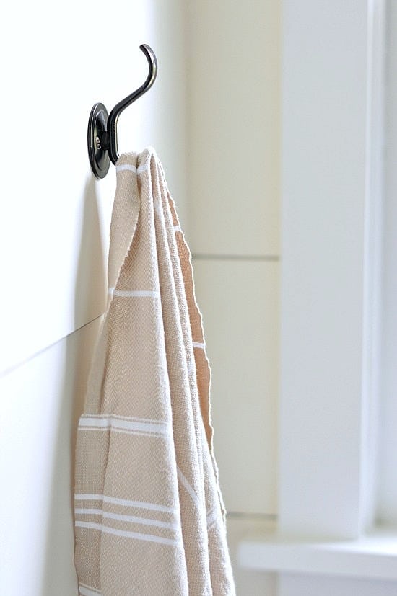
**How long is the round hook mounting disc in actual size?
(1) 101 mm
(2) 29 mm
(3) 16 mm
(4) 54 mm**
(4)

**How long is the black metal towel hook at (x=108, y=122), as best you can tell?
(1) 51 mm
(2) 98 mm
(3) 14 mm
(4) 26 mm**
(2)

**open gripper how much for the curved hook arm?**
7 mm.

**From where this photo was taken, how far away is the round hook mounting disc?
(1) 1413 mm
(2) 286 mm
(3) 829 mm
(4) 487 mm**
(3)

